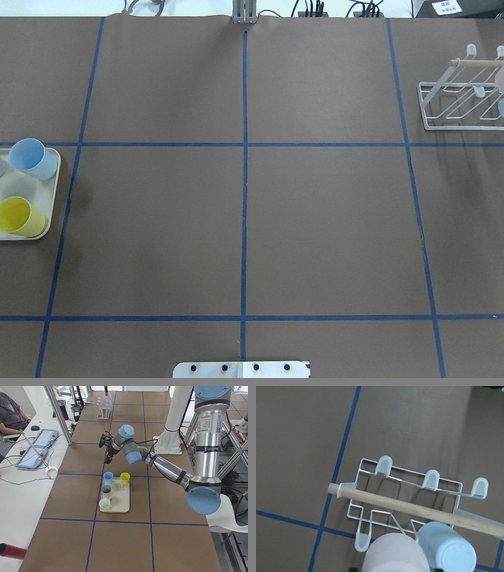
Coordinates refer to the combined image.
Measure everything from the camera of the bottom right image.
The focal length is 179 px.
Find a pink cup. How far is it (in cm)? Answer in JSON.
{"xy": [395, 557], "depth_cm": 14.4}
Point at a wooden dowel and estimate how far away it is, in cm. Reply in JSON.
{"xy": [411, 508], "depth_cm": 22.7}
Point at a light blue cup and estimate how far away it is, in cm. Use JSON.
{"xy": [448, 549], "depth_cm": 23.9}
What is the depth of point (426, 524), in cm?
31.5
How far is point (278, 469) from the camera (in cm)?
40.2
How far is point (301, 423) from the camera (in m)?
0.405
